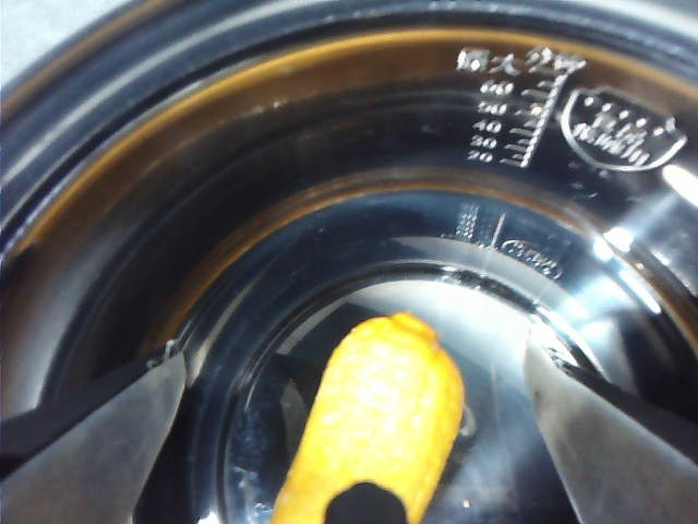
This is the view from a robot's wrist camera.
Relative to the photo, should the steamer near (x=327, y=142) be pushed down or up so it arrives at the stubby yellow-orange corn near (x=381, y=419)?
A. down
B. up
A.
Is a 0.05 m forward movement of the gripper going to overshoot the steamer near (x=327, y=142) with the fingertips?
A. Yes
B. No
A.
